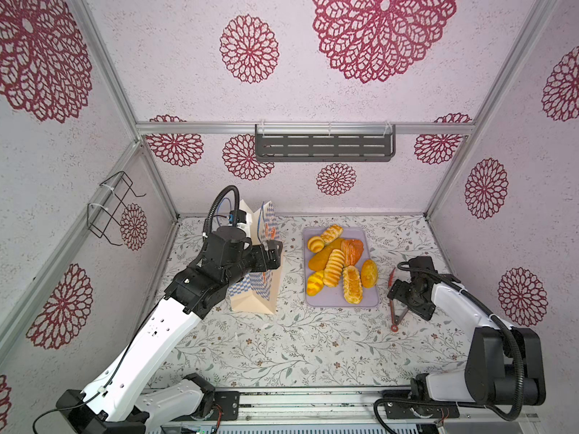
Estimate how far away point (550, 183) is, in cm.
71.1
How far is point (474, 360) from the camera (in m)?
0.465
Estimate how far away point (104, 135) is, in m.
0.809
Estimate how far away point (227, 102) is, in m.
0.897
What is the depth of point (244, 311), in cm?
94.0
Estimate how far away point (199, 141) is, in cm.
100.7
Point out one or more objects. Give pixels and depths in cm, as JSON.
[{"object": "round golden bun", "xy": [369, 270], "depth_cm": 98.9}, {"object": "oval topped bread", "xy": [353, 288], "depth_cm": 95.0}, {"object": "striped swirl bread", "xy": [332, 276], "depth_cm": 97.2}, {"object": "small yellow striped bun", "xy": [315, 282], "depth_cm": 97.7}, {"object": "long orange bread loaf", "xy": [318, 262], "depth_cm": 102.2}, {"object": "lavender tray", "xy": [329, 296], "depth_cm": 97.6}]
